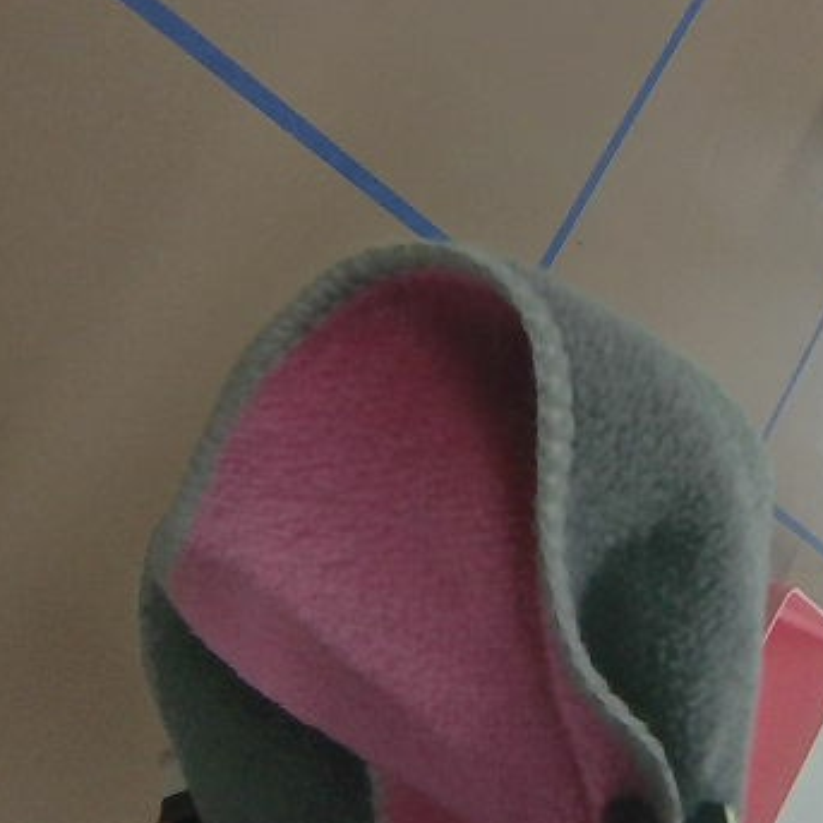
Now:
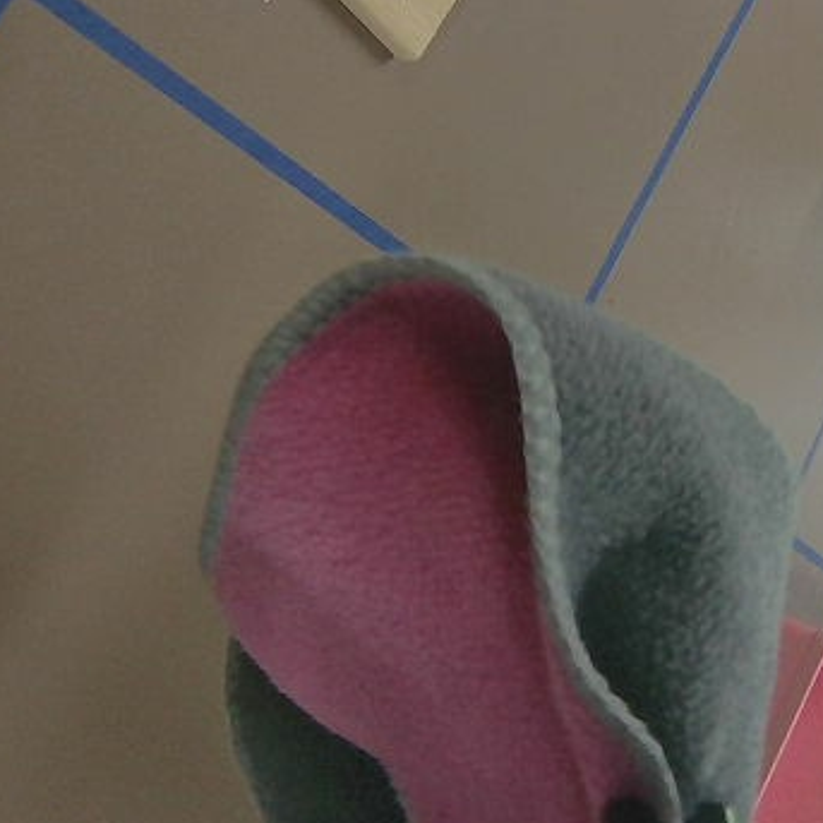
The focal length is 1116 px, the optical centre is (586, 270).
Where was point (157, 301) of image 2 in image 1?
[110, 216]
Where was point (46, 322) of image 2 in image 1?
out of view
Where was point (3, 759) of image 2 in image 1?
out of view
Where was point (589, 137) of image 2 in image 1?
[562, 76]
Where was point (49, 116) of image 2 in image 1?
[0, 18]
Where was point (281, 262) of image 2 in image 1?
[241, 184]
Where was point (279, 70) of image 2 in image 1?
out of view
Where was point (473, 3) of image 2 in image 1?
out of view
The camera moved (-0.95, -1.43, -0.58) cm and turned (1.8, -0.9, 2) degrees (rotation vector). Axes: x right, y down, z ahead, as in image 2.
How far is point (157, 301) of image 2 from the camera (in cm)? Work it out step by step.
Same point in image 1: (110, 216)
Lens distortion: small
Without the rotation = (110, 216) rotated by (-1.8, 0.9, -2) degrees = (130, 268)
Parallax in y = 268 - 301 = -33 px
Pixels from centre = 268 - 270 = -2 px
Depth = (focal length × move down - pixels from centre × move ahead) / parallax = (1116 × (-1.43) - (-2) × (-0.58)) / (-33) = (-1595.88 - 1.16) / (-33) = -1597.04 / (-33) = 48.4 cm
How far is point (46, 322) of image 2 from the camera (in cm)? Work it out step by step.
Same point in image 1: out of view, so can't triangulate
Estimated depth ≈ 44.8 cm
